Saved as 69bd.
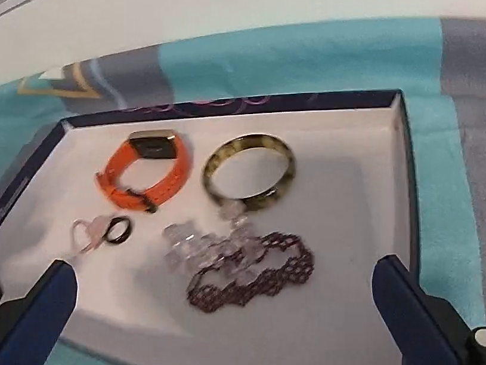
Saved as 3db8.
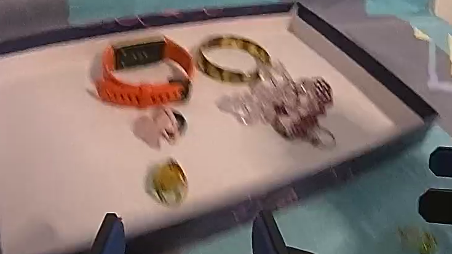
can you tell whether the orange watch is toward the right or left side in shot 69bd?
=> Left.
